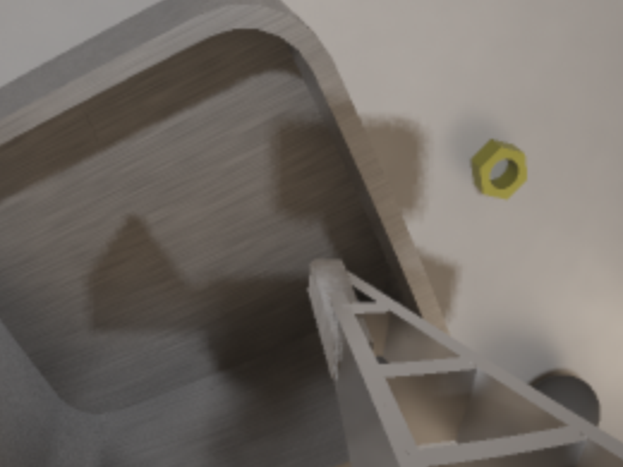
Based on this photo, what's the distance between the nut at pixel (506, 178) and the bin at pixel (137, 269)?
Roughly 146 mm.
depth of the bin at pixel (137, 269)
Roughly 251 mm.
Is the spot at (190, 39) or is the spot at (85, 355) the farther one from the camera?
The spot at (85, 355).
The spot at (554, 283) vs the spot at (259, 202), which is nearer the lens?
The spot at (259, 202).
Identify whichever of the spot at (535, 243) and the spot at (319, 56) lies farther from the camera.
The spot at (535, 243).
What depth does the camera see the nut at pixel (506, 178) at?
Roughly 259 mm.
What's the z-distance of the spot at (22, 137) from the camera?
Roughly 221 mm.
